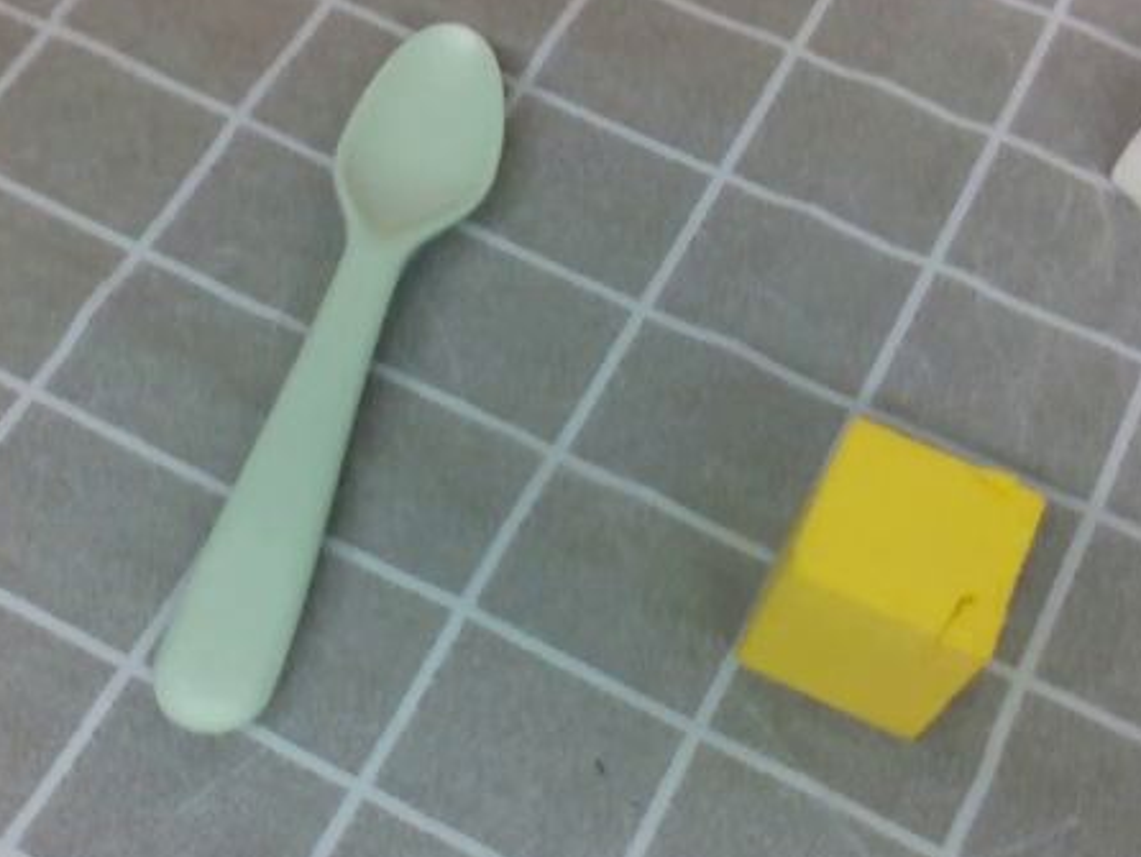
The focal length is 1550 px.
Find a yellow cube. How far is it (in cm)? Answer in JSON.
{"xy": [896, 574], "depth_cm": 25.7}
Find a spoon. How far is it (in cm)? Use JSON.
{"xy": [418, 157], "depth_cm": 32.7}
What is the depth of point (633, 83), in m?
0.345
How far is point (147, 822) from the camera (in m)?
0.271
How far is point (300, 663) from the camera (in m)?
0.284
